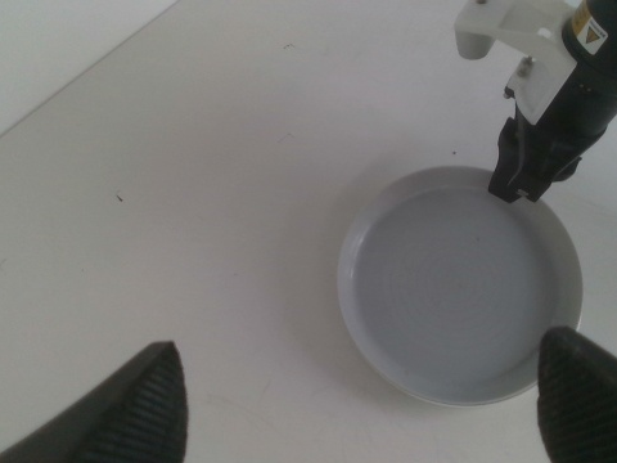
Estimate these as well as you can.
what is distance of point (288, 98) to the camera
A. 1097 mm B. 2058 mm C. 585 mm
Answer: C. 585 mm
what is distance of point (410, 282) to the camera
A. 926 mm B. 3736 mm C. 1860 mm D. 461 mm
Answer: D. 461 mm
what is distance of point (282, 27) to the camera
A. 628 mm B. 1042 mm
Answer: A. 628 mm
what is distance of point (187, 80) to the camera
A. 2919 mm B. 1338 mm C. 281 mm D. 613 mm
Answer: D. 613 mm
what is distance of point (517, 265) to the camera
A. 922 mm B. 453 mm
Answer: B. 453 mm
